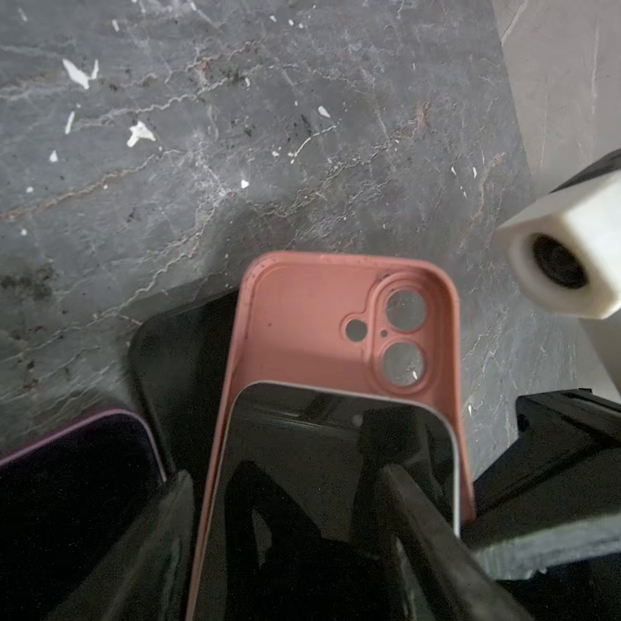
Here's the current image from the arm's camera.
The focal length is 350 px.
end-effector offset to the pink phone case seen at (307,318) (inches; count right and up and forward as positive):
0.3, 1.1, 1.6
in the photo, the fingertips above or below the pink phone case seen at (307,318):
below
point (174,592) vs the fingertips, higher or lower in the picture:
lower
